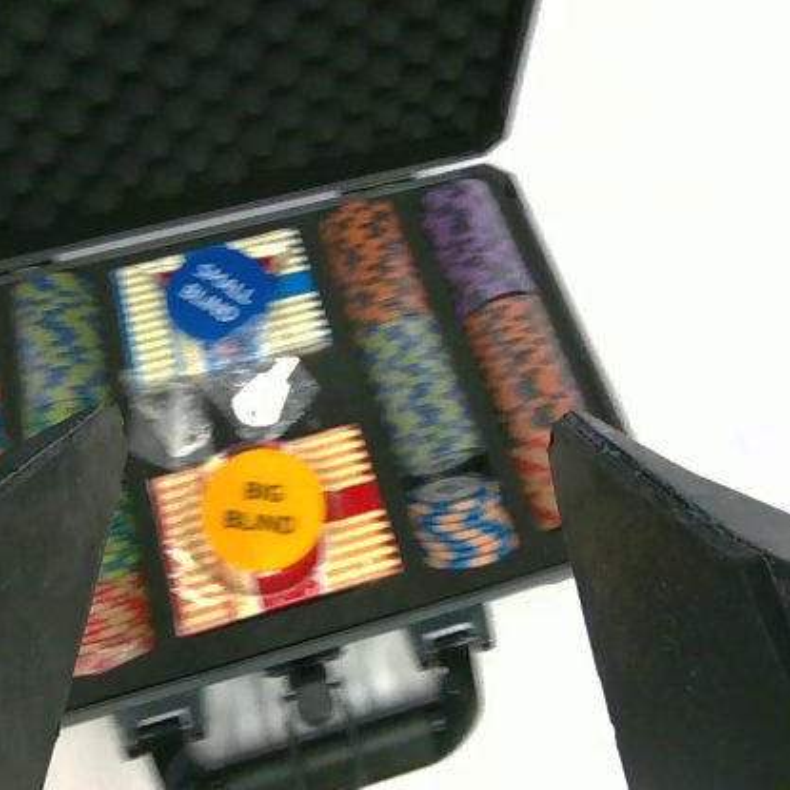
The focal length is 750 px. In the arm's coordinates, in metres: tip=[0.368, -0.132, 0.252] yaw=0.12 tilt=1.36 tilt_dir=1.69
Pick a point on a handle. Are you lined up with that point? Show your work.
Handle: pixel (387, 747)
Where the gripper would land, going straight down: (327, 578)
Gap right in the picture ≈ 0.026 m
Gap up in the picture ≈ -0.062 m
Picture right, in the arm's axes = (cos(yaw), sin(yaw)) = (cos(0.12), sin(0.12)) = (0.993, 0.120)
Picture up, in the arm's axes = (-sin(yaw), cos(yaw)) = (-0.120, 0.993)
Move = gap right × picture right + gap up × picture up = 0.026 × (0.993, 0.120) + (-0.062) × (-0.120, 0.993) = (0.033, -0.058) m
Target = tip + move = (0.368, -0.132) + (0.033, -0.058) = (0.401, -0.190) m
Length of the move = √(0.033² + (-0.058)²) = 0.067 m
Lined up (within 0.02 m)? 0.067 ≥ 0.02, so no
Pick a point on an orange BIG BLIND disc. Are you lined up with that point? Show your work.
Orange BIG BLIND disc: pixel (265, 499)
Where the gripper would land, going straight down: (327, 578)
Gap right in the picture ≈ -0.026 m
Gap up in the picture ≈ 0.028 m
Picture right, in the arm's axes = (cos(yaw), sin(yaw)) = (cos(0.12), sin(0.12)) = (0.993, 0.120)
Picture up, in the arm's axes = (-sin(yaw), cos(yaw)) = (-0.120, 0.993)
Move = gap right × picture right + gap up × picture up = -0.026 × (0.993, 0.120) + 0.028 × (-0.120, 0.993) = (-0.029, 0.025) m
Target = tip + move = (0.368, -0.132) + (-0.029, 0.025) = (0.339, -0.107) m
Length of the move = √((-0.029)² + 0.025²) = 0.038 m
Lined up (within 0.02 m)? 0.038 ≥ 0.02, so no
